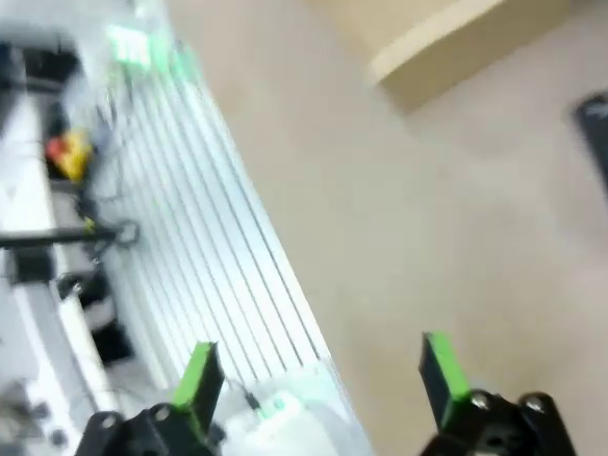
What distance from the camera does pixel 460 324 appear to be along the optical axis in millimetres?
269

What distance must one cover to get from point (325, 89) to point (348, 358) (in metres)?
0.239

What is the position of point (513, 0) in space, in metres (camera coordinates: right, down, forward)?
(0.127, -0.139, 0.174)

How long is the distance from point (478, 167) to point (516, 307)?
110 millimetres

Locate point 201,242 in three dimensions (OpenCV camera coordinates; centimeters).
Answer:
(-16.2, 2.2, 58.1)

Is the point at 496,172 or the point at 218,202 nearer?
the point at 496,172

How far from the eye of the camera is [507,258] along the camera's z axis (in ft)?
0.822

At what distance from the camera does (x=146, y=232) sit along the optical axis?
648mm

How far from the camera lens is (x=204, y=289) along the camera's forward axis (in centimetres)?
58.1

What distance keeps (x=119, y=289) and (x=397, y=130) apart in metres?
0.645

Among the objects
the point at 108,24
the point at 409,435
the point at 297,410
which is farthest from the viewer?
the point at 108,24

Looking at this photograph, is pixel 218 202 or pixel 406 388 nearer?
pixel 406 388

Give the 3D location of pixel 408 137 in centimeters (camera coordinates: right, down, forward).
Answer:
(8.3, -7.2, 28.5)

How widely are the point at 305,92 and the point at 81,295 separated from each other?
0.643m

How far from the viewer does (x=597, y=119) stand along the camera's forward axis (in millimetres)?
190

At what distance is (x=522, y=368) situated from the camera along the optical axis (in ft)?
0.800

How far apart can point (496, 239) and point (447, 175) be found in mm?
61

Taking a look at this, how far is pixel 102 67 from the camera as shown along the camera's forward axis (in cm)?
59.8

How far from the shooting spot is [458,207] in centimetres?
26.8

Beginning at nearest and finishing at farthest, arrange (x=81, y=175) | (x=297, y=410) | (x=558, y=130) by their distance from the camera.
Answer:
(x=558, y=130), (x=297, y=410), (x=81, y=175)

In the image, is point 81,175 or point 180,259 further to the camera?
point 81,175

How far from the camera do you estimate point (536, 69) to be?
0.232 metres

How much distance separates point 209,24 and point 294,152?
0.673 ft
